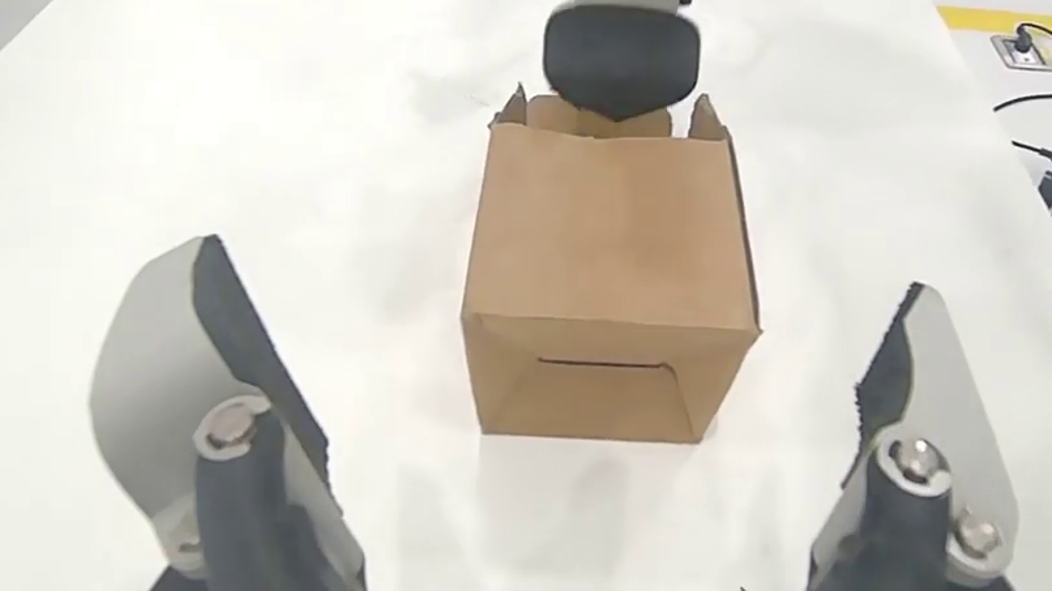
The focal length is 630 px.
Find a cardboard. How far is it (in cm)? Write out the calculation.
Pixel: (611, 303)
Endpoints: (469, 260), (754, 272)
Apparent size = sqrt((754 - 469)**2 + (272 - 260)**2) = 285 px
Real size ~ 8.1 cm
Distance from the camera = focal length * real size / apparent size = 630 * 8.1 / 285 = 17.9 cm
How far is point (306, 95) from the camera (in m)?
0.343
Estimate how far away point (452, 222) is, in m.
0.290
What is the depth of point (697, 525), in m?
0.211
